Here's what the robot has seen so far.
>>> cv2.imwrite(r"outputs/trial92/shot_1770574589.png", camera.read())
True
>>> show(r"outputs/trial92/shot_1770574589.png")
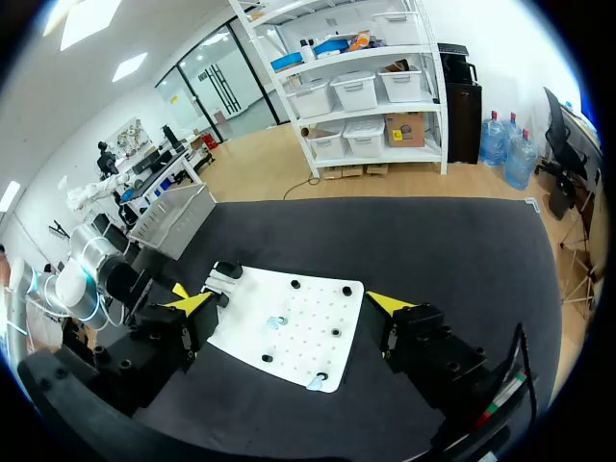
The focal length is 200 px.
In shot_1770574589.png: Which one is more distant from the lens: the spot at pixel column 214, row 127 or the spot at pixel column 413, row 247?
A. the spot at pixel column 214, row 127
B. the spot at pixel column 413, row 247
A.
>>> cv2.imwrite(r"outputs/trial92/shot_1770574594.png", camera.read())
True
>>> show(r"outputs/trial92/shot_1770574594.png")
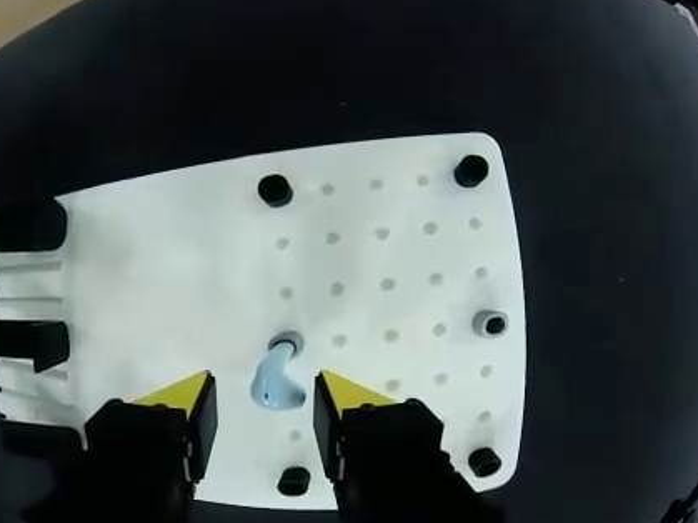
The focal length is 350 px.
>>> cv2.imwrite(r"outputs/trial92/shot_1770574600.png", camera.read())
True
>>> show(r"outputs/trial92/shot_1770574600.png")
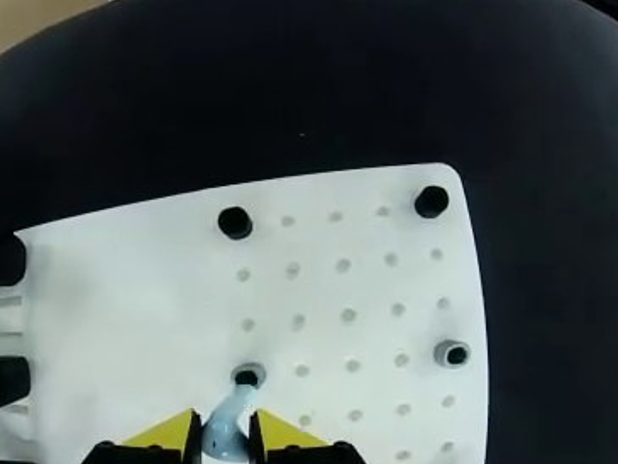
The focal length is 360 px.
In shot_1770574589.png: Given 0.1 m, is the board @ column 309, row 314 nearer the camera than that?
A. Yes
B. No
B.
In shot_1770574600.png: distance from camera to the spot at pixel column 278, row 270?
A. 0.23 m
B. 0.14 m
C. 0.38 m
B.
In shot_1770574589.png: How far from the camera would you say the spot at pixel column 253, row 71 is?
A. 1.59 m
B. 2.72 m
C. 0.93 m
B.
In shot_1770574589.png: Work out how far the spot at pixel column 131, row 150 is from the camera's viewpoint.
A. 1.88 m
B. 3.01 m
B.
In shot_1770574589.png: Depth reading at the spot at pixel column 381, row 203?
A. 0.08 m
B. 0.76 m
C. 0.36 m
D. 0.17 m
C.
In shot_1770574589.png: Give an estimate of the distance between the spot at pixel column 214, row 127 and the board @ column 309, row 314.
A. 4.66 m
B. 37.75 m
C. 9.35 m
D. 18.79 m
A.
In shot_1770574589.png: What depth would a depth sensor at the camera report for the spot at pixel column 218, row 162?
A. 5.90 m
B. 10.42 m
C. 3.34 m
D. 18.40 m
C.
